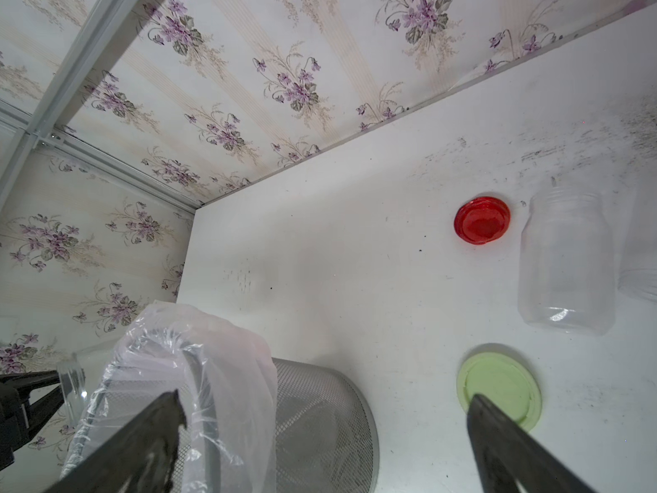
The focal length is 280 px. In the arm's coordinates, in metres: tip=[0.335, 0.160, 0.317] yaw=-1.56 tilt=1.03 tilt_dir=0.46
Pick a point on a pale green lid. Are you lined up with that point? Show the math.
Pale green lid: at (493, 375)
Spot straight below the gripper: (478, 394)
Gap right in the picture ≈ 0.019 m
Gap up in the picture ≈ 0.018 m
Picture right, in the arm's axes = (cos(yaw), sin(yaw)) = (cos(-1.56), sin(-1.56)) = (0.011, -1.000)
Picture up, in the arm's axes = (-sin(yaw), cos(yaw)) = (1.000, 0.011)
Move = gap right * picture right + gap up * picture up = 0.019 * (0.011, -1.000) + 0.018 * (1.000, 0.011) = (0.018, -0.019) m
New position = tip + move = (0.335, 0.160) + (0.018, -0.019) = (0.353, 0.141) m
Length of the move = sqrt(0.018^2 + (-0.019)^2) = 0.026 m
Lined up (within 0.02 m)? 0.026 >= 0.02, so no
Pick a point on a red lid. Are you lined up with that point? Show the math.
Red lid: at (484, 216)
Spot straight below the gripper: (478, 394)
Gap right in the picture ≈ 0.047 m
Gap up in the picture ≈ 0.201 m
Picture right, in the arm's axes = (cos(yaw), sin(yaw)) = (cos(-1.56), sin(-1.56)) = (0.011, -1.000)
Picture up, in the arm's axes = (-sin(yaw), cos(yaw)) = (1.000, 0.011)
Move = gap right * picture right + gap up * picture up = 0.047 * (0.011, -1.000) + 0.201 * (1.000, 0.011) = (0.202, -0.045) m
New position = tip + move = (0.335, 0.160) + (0.202, -0.045) = (0.537, 0.115) m
Length of the move = sqrt(0.202^2 + (-0.045)^2) = 0.207 m
Lined up (within 0.02 m)? 0.207 >= 0.02, so no
